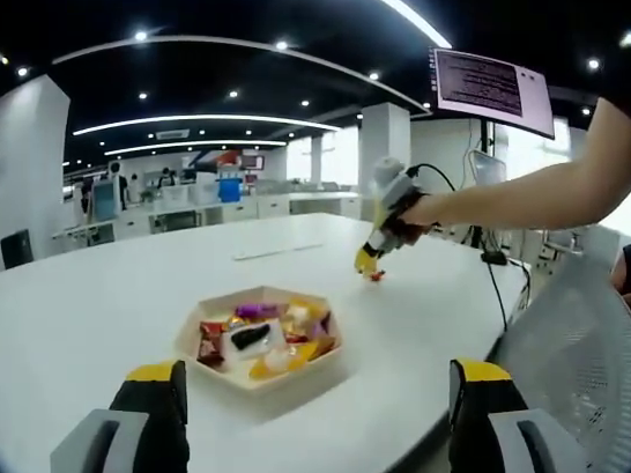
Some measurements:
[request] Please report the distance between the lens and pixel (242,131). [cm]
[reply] Close to 552.4 cm.
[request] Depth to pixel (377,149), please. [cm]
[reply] It's roughly 413.8 cm from the lens.
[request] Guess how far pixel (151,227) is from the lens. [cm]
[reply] I'd say 211.7 cm.
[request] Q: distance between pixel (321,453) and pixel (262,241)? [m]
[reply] ~0.731 m
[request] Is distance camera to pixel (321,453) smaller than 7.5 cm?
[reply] No.
